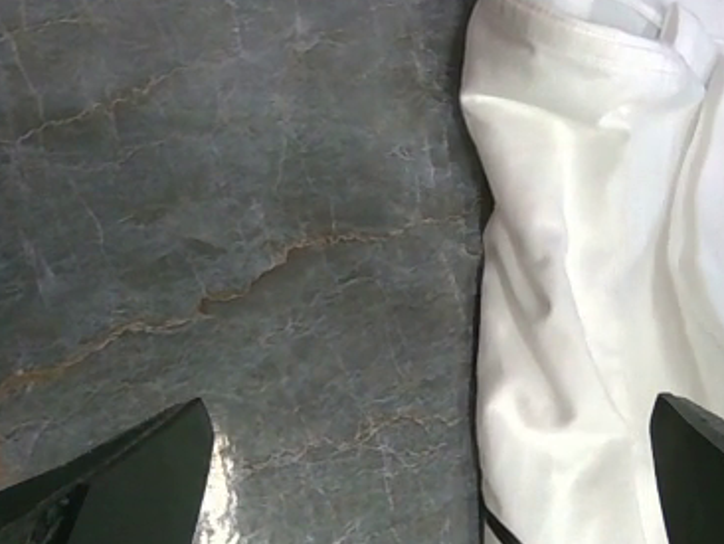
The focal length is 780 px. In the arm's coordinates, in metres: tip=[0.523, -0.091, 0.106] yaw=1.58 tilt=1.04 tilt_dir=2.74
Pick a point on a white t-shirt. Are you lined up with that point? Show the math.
White t-shirt: pixel (705, 198)
Going straight down, the gripper lands at: (253, 395)
Gap right in the image ≈ 0.189 m
Gap up in the image ≈ 0.075 m
Image right, in the arm's axes = (cos(yaw), sin(yaw)) = (cos(1.58), sin(1.58)) = (-0.009, 1.000)
Image up, in the arm's axes = (-sin(yaw), cos(yaw)) = (-1.000, -0.009)
Move = gap right × image right + gap up × image up = 0.189 × (-0.009, 1.000) + 0.075 × (-1.000, -0.009) = (-0.077, 0.188) m
New position = tip + move = (0.523, -0.091) + (-0.077, 0.188) = (0.446, 0.097) m
Length of the move = √((-0.077)² + 0.188²) = 0.203 m
Lined up (within 0.02 m)? 0.203 ≥ 0.02, so no
